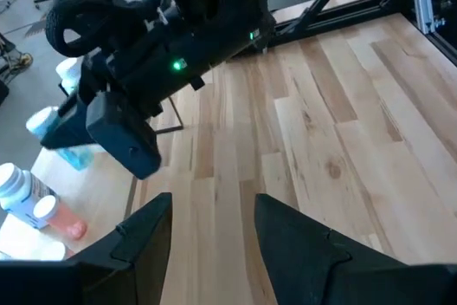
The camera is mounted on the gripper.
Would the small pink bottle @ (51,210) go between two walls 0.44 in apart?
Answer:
No
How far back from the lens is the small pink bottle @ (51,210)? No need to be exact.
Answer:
29 cm
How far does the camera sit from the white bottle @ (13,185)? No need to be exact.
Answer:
31 cm
